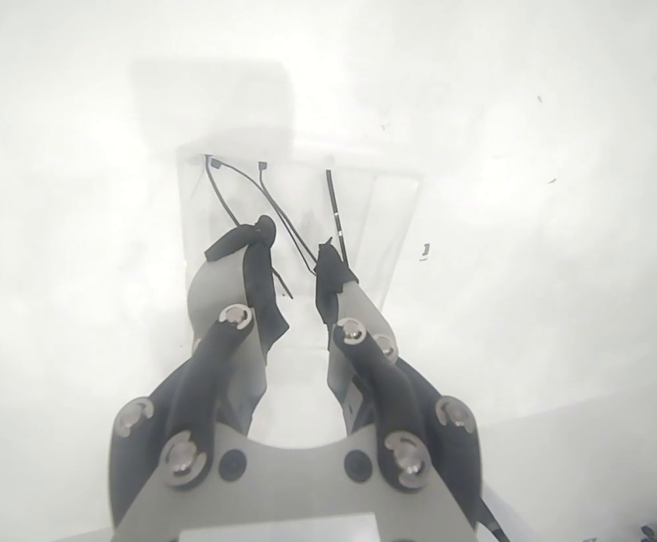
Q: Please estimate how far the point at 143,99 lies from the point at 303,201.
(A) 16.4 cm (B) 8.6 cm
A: B
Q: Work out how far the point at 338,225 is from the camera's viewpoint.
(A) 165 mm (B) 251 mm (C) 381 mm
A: A
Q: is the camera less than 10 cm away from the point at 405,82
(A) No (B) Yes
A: A
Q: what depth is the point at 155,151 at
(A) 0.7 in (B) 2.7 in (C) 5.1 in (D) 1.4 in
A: C
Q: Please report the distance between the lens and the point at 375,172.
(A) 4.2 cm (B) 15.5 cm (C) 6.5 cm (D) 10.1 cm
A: B
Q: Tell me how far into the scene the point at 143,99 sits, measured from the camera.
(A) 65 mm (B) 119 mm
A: B
